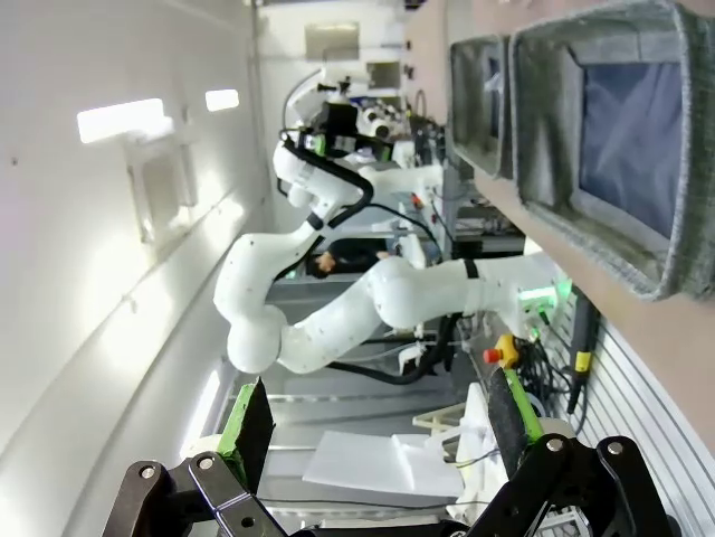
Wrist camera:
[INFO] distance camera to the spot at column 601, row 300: 42.2 cm
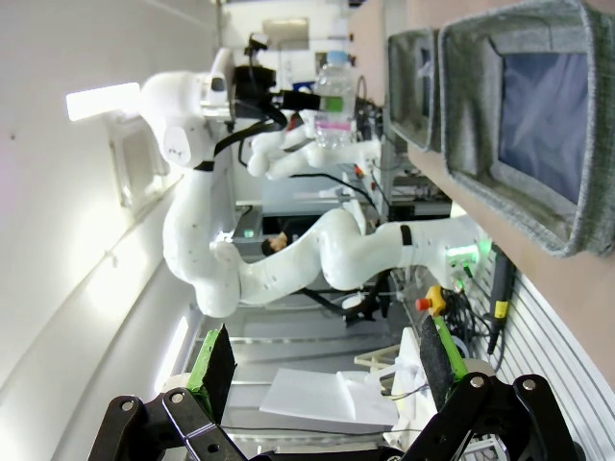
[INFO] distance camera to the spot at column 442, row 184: 68.7 cm
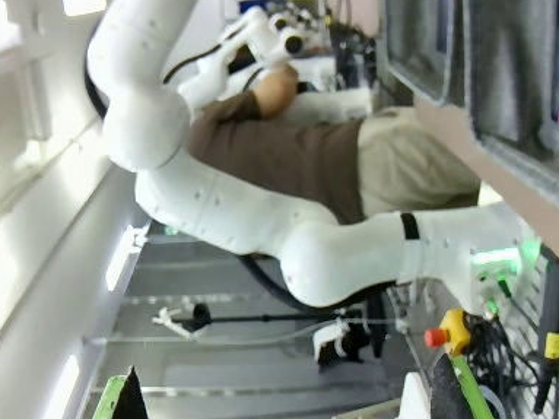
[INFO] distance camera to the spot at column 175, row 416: 358.8 cm
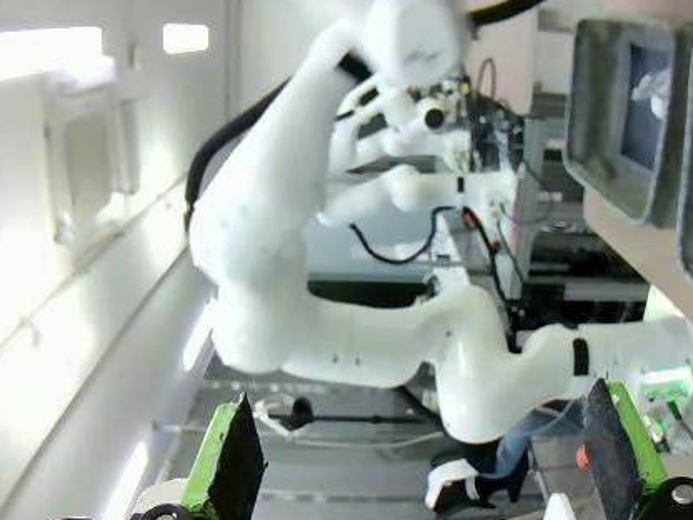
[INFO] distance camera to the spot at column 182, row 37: 416.4 cm
